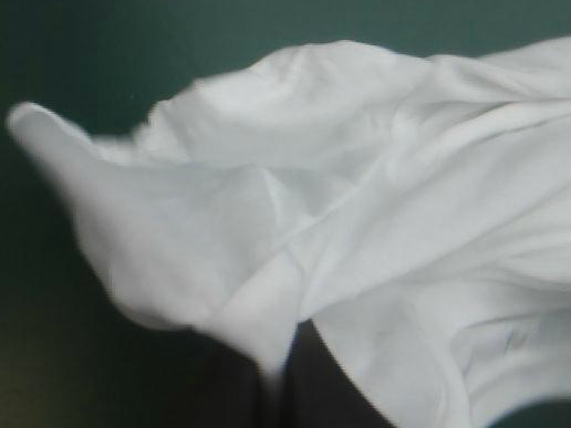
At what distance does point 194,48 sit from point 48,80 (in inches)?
3.07

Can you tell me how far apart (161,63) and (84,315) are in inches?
5.46

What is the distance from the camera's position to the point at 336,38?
0.298 metres

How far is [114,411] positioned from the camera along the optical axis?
11.11 inches

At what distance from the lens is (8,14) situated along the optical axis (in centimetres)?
28.3

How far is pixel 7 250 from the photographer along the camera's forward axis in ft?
0.920

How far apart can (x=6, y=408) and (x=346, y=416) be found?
0.853 feet

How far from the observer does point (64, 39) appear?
0.286 metres

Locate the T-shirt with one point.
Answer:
[364,189]

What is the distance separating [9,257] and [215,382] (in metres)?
0.233

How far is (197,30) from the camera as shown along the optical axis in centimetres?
29.2

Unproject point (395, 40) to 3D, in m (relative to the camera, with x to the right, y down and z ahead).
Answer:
(0.060, -0.095, 0.301)

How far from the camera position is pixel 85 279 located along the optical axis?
0.283 meters

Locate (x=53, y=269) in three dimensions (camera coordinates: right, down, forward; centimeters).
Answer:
(-12.0, 2.9, 28.2)

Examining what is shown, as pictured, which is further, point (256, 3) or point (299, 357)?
point (256, 3)

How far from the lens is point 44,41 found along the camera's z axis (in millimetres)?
285
